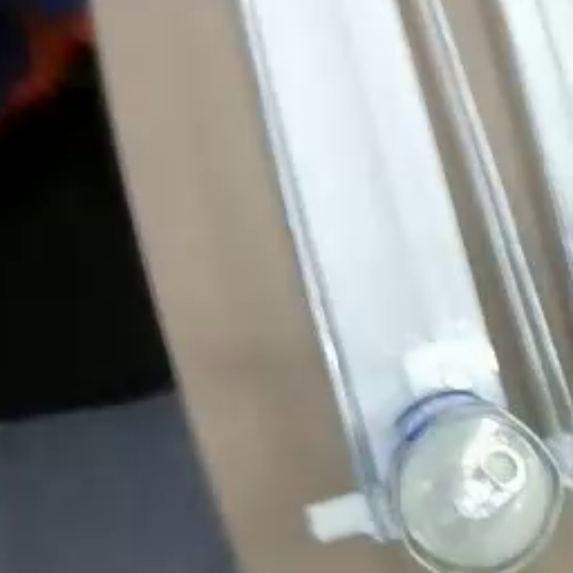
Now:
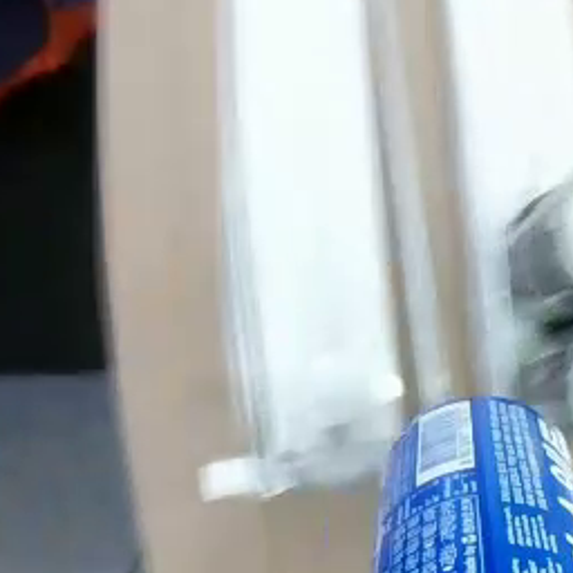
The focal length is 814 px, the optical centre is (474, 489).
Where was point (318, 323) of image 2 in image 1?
[409, 340]
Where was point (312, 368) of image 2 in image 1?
[409, 391]
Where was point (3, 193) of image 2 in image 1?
[21, 228]
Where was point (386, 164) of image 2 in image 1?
[456, 150]
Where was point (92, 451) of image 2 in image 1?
[154, 473]
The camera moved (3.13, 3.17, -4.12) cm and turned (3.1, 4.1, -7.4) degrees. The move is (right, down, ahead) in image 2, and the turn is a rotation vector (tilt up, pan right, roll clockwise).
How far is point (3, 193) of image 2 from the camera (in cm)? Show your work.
Match in image 1: (21, 228)
Lens distortion: too large to triangulate
Estimated depth: about 81.7 cm
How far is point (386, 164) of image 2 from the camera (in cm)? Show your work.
Match in image 1: (456, 150)
Lens distortion: too large to triangulate
Estimated depth: about 39.9 cm
